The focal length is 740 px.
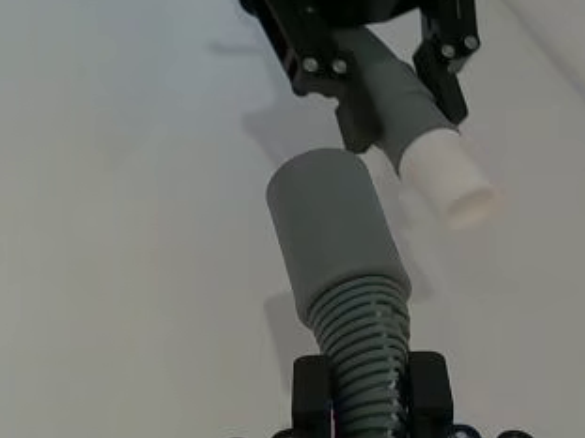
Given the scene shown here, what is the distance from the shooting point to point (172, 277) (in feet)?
0.991

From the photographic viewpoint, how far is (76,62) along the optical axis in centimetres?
39.3

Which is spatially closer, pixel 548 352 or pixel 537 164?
pixel 548 352

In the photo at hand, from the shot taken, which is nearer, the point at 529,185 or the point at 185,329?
the point at 185,329

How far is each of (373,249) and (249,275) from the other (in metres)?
0.144

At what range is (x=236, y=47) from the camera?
434 millimetres

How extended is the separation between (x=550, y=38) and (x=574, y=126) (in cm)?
15.9

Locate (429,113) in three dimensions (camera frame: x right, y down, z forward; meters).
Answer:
(0.044, -0.033, 0.237)

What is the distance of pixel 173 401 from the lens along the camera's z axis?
259mm

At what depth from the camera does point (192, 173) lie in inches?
13.78

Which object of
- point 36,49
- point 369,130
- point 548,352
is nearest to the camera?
point 369,130

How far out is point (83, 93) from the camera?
0.377 metres

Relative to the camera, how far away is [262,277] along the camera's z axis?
313 millimetres

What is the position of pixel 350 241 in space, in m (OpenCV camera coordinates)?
(0.014, 0.006, 0.175)

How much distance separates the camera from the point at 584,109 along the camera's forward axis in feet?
1.593

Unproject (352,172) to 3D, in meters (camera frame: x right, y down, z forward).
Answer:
(0.015, -0.012, 0.187)

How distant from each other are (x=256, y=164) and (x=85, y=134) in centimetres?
8.0

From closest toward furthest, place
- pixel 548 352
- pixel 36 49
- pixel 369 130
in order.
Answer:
pixel 369 130, pixel 548 352, pixel 36 49

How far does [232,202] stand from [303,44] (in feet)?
0.361

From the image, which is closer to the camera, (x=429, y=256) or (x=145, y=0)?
(x=429, y=256)

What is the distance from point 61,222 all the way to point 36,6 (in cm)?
16.7

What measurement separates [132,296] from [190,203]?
0.061m

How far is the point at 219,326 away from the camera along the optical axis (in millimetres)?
290
